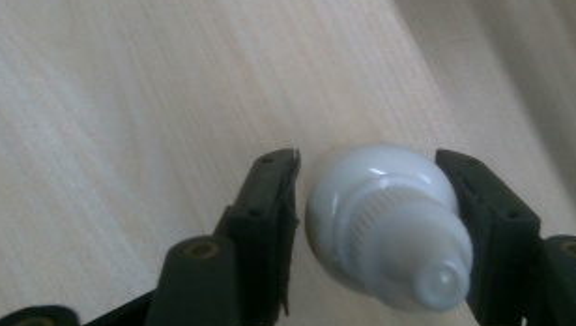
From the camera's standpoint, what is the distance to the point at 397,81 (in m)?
0.123

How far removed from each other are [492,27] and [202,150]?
98 mm

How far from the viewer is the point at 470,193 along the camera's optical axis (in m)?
0.080

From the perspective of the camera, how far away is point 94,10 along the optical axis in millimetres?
125

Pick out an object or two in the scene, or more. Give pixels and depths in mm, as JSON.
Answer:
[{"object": "small white screw-cap bottle", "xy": [389, 222], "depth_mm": 70}]

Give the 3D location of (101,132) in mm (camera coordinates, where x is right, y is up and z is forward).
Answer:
(-55, 9, 127)

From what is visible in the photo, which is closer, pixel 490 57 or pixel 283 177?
pixel 283 177

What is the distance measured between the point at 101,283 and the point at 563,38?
0.536ft

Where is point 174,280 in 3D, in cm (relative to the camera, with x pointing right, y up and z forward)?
(-1.7, -1.8, 6.4)

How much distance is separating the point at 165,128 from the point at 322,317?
7.6 cm

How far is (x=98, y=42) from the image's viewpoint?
126 millimetres

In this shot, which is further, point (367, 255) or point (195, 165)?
point (195, 165)

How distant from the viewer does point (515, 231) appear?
2.71 inches

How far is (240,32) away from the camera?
0.407 ft

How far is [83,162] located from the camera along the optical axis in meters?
0.128

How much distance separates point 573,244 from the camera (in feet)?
0.215
